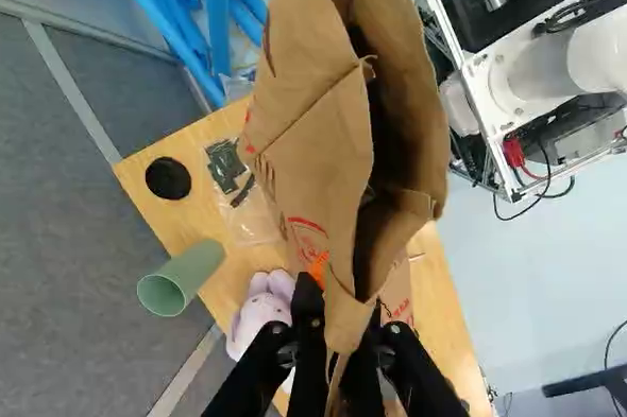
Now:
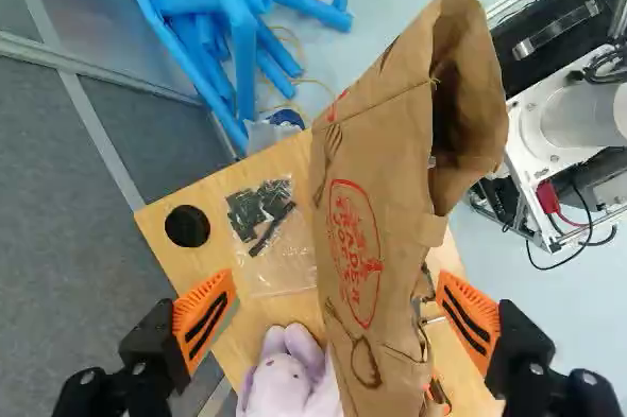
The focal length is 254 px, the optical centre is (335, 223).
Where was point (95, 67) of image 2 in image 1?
[60, 16]
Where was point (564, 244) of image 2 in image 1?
[524, 194]
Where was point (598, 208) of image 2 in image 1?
[559, 162]
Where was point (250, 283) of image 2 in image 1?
[233, 233]
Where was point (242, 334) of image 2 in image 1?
[229, 282]
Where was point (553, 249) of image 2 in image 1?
[514, 199]
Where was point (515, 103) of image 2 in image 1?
[485, 56]
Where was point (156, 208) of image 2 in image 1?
[135, 160]
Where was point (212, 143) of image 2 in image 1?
[187, 101]
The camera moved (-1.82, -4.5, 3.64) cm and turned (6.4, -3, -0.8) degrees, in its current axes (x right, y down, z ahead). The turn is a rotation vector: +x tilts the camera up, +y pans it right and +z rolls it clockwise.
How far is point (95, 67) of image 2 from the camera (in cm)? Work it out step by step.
In image 1: (60, 16)
Lens distortion: too large to triangulate
Depth: about 62.0 cm
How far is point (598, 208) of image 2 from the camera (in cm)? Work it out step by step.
In image 1: (559, 162)
Lens distortion: too large to triangulate
Depth: about 62.0 cm
